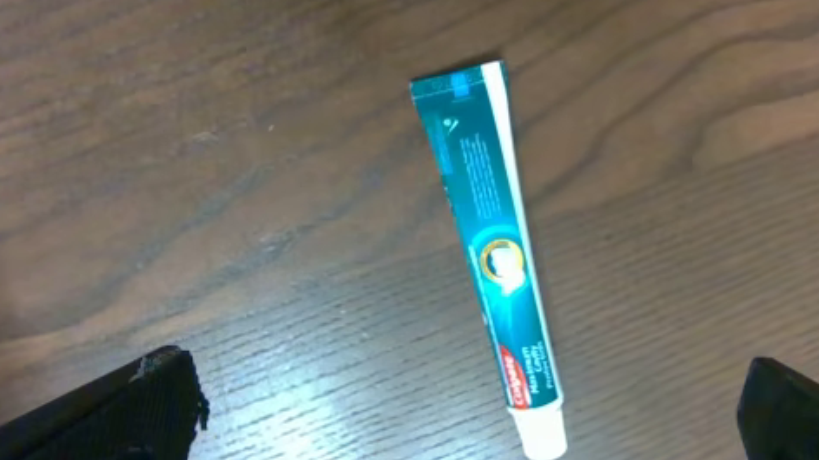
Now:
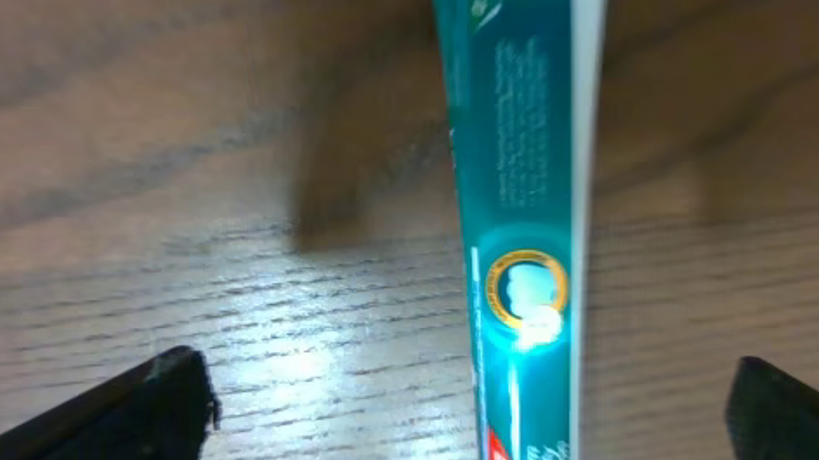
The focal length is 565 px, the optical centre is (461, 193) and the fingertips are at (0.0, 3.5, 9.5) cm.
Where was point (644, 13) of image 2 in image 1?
[531, 106]
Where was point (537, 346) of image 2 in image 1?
[514, 290]
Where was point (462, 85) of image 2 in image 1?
[446, 163]
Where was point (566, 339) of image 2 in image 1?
[529, 283]
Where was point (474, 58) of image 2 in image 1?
[450, 148]
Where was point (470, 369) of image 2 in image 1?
[480, 317]
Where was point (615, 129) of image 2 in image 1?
[529, 169]
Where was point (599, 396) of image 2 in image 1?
[559, 321]
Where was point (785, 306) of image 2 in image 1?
[647, 246]
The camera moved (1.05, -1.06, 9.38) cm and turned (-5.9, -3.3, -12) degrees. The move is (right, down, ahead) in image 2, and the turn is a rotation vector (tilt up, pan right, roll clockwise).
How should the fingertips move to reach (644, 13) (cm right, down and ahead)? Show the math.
Match in image 1: (531, 106)
Lens distortion: small
Without the rotation = (531, 106) rotated by (5.9, 3.3, 12) degrees = (589, 65)
Disparity in x = 589 - 644 = -55 px
Pixels from centre = 589 - 461 = 128 px
Depth = (focal length * move right - pixels from centre * move ahead) / disparity = (565 * 1.05 - 128 * 9.38) / (-55) = (593.25 - 1200.64) / (-55) = -607.39 / (-55) = 11.0 cm
Right of the camera = (x - centre x) * depth / focal length = (644 - 461) * 11.0 / 565 = 3.6 cm
Down from the camera = (y - centre y) * depth / focal length = (13 - 193) * 11.0 / 565 = -3.5 cm
Offset = (right, down, depth) - fingertips = (3.6, -3.5, 11.0) - (0.0, 3.5, 9.5) = (3.6, -7.0, 1.5) cm
Would the fingertips close on that exact spot? no
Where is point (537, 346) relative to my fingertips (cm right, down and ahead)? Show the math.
Match in image 1: (514, 290)
Lens distortion: small
Without the rotation = (514, 290) rotated by (5.9, 3.3, 12) degrees = (531, 244)
Disparity in y = 244 - 346 = -102 px
Pixels from centre = 244 - 193 = 51 px
Depth = (focal length * move down - pixels from centre * move ahead) / disparity = (565 * (-1.06) - 51 * 9.38) / (-102) = (-598.9 - 478.38) / (-102) = -1077.28 / (-102) = 10.6 cm
Right of the camera = (x - centre x) * depth / focal length = (537 - 461) * 10.6 / 565 = 1.4 cm
Down from the camera = (y - centre y) * depth / focal length = (346 - 193) * 10.6 / 565 = 2.9 cm
Offset = (right, down, depth) - fingertips = (1.4, 2.9, 10.6) - (0.0, 3.5, 9.5) = (1.4, -0.6, 1.1) cm
Would the fingertips close on that exact spot? maybe
